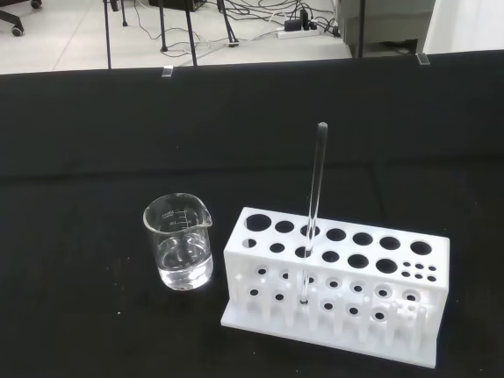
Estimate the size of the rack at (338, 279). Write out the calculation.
Physical size ~ 22.7 cm
Opposite edges: (225, 265), (444, 304)
Size in the image = sqrt((444 - 225)**2 + (304 - 265)**2) = 222 px
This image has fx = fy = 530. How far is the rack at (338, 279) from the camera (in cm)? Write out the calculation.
Distance from the camera = focal length * physical size / size in the image = 530 * 22.7 / 222 = 54.2 cm
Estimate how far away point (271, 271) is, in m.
0.56
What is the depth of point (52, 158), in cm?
83.8
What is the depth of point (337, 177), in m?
0.79
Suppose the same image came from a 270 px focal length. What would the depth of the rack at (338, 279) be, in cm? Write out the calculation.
Distance from the camera = focal length * physical size / size in the image = 270 * 22.7 / 222 = 27.6 cm
